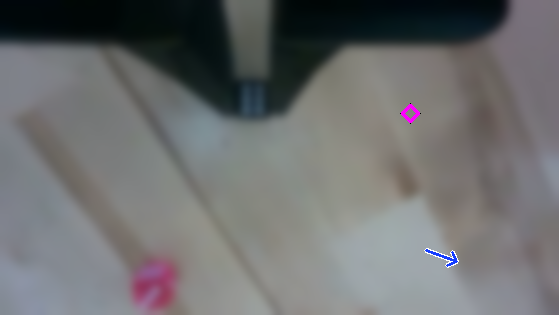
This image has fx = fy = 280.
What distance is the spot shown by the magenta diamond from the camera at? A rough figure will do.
About 120 mm.
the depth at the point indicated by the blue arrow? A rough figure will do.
About 139 mm.
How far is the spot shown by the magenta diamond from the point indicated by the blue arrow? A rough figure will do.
About 80 mm.
